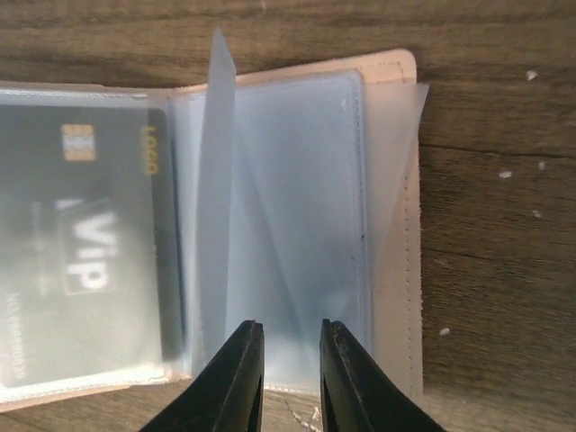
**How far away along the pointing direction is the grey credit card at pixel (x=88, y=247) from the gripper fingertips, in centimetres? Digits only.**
2.3

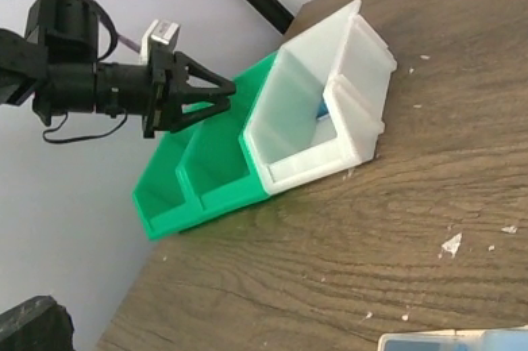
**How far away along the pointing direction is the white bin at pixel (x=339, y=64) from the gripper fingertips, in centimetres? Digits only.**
39.4

